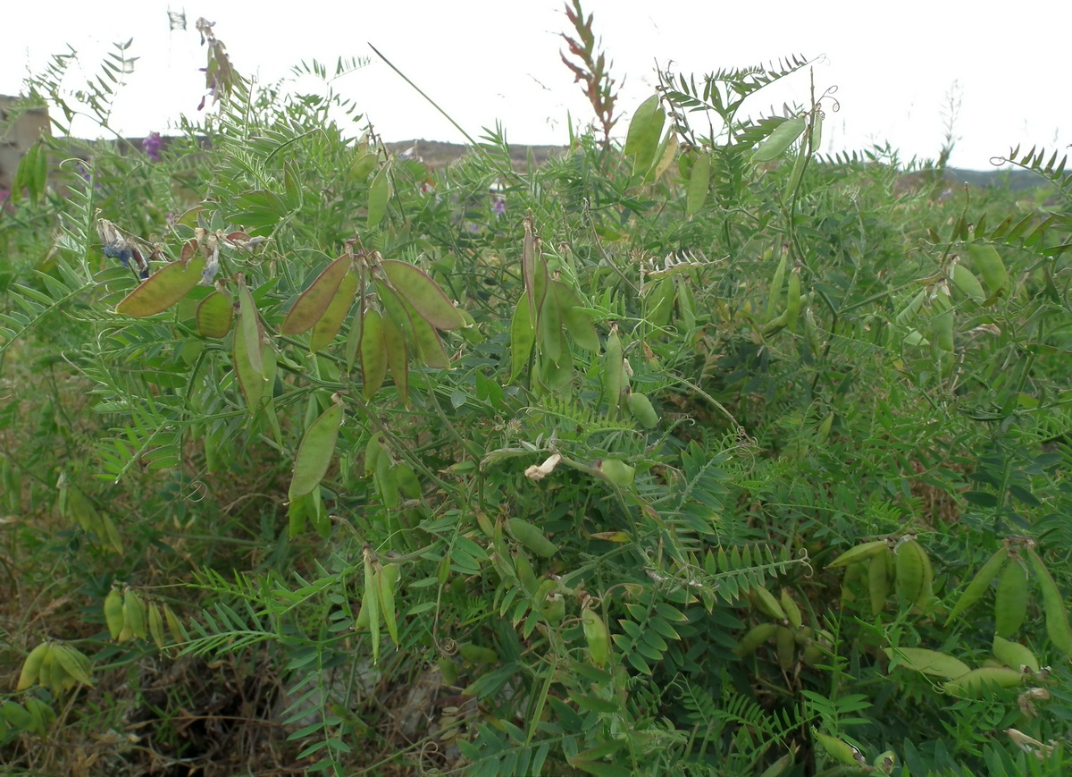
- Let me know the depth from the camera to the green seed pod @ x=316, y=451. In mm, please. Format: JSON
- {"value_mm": 277}
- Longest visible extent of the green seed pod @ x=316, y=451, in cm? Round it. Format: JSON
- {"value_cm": 3}
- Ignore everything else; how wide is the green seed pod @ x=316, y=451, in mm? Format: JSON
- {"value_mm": 9}
